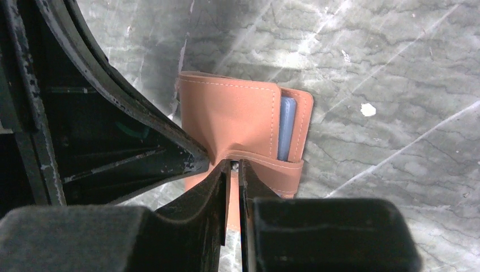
Query: remaining TCP advance to the card holder at (x=228, y=106), in mm?
Result: Approximately 25 millimetres
Query: Which side of the fingers is the card holder at (x=228, y=106) on, and how far over, in mm?
Result: 4 millimetres left
